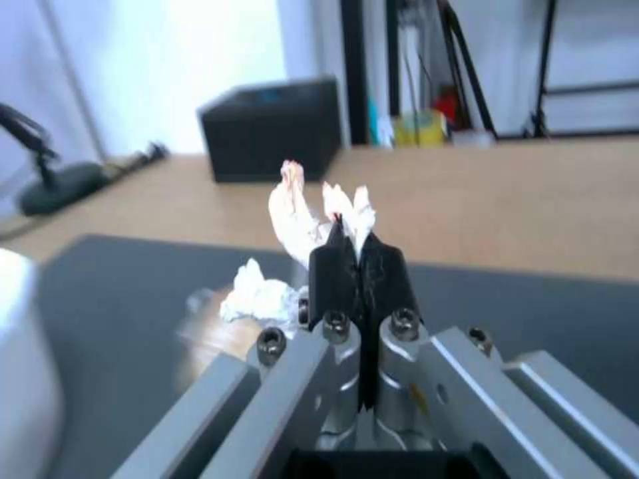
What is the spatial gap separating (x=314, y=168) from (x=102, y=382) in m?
0.321

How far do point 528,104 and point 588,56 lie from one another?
1.266 ft

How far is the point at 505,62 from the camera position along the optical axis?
2.326 meters

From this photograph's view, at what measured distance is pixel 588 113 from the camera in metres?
2.234

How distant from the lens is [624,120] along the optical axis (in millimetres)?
2176

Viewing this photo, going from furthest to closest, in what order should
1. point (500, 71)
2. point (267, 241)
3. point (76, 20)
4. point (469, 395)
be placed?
point (500, 71) → point (76, 20) → point (267, 241) → point (469, 395)

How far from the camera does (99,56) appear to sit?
700mm

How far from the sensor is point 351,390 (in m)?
0.093

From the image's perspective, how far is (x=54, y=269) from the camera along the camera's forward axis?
0.427m

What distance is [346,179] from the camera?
0.484 m

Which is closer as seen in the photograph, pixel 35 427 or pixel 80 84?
pixel 35 427

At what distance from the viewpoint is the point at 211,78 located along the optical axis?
62.8cm

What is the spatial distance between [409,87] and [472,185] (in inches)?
52.09

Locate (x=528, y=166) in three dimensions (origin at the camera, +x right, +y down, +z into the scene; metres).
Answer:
(0.272, -0.071, 0.420)

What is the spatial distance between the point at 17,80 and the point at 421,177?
0.871 metres

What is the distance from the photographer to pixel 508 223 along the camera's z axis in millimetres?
341

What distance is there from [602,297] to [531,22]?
2561 millimetres

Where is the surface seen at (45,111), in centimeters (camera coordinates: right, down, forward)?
(-64.1, -22.3, 75.0)

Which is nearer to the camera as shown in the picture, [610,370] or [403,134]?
[610,370]

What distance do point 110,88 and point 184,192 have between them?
351mm

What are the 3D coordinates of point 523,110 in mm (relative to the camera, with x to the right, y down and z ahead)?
(1512, -721, 2397)

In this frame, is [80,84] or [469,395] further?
[80,84]

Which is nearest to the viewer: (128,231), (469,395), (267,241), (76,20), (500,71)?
(469,395)
